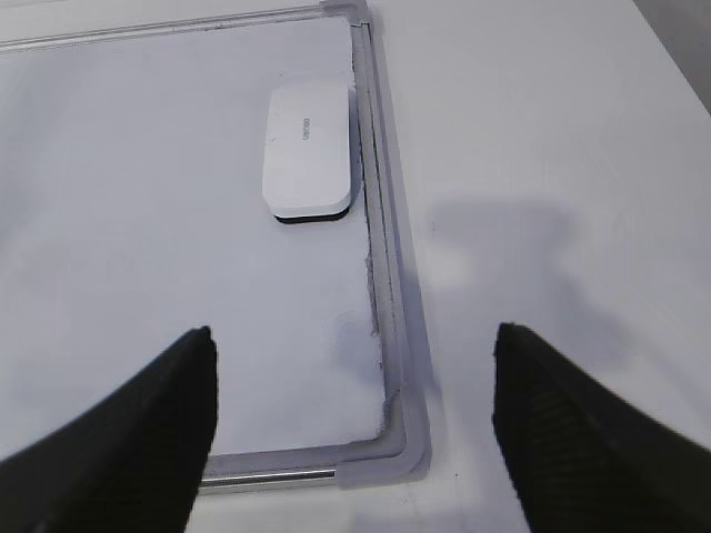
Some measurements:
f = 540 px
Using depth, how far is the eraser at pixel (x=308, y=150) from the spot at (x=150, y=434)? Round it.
0.32 m

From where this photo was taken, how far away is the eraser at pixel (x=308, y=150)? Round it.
0.40 m

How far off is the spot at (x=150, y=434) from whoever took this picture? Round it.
0.09 m

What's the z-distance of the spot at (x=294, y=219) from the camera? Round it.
0.39 m

